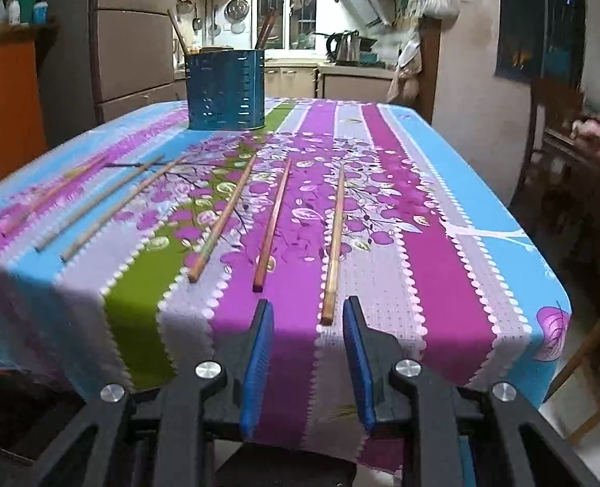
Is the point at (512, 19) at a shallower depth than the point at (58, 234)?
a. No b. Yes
a
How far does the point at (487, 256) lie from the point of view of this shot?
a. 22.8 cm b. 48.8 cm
a
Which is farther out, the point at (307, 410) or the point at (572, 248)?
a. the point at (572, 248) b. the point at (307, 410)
a
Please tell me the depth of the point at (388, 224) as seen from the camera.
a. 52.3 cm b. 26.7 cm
b
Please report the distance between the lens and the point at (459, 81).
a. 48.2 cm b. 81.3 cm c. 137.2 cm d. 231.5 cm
c
